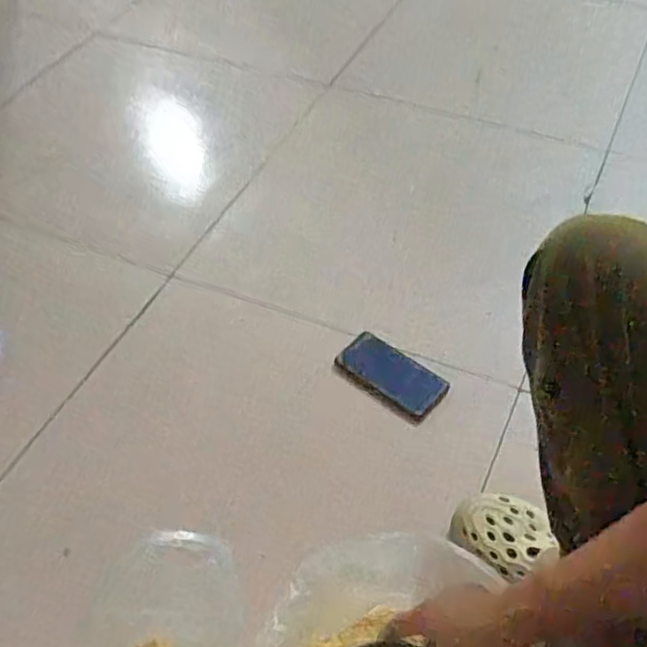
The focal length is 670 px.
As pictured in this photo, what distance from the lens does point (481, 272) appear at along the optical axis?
1.08 meters

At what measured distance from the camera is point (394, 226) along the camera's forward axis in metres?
1.05

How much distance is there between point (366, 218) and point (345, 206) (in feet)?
0.13

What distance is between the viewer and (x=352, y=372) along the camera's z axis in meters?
1.01

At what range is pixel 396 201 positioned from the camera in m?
1.02

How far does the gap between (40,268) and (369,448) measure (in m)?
0.71

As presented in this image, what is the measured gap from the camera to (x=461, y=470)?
0.93 meters

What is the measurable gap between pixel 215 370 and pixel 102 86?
1.16 m

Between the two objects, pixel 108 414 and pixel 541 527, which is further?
pixel 108 414

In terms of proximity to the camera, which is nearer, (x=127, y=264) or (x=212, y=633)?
(x=212, y=633)

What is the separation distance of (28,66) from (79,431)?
1365 mm

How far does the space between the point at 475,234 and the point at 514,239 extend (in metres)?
0.06

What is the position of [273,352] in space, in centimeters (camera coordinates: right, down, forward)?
(-7.3, 4.6, 103.7)

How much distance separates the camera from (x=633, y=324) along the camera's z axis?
503 mm

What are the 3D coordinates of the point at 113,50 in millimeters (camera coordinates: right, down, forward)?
(-536, -704, 1872)

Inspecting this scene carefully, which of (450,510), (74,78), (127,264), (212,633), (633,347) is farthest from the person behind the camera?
(74,78)

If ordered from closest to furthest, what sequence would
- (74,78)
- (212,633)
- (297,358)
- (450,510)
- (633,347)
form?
(633,347)
(212,633)
(450,510)
(297,358)
(74,78)

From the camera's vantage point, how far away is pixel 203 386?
40.49 inches

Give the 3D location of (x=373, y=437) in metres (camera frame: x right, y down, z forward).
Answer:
(0.073, 0.167, 0.972)

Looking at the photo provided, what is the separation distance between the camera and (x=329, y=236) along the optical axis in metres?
1.13

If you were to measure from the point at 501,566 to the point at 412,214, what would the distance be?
53.2 cm

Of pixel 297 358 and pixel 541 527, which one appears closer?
pixel 541 527

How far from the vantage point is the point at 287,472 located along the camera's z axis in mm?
974
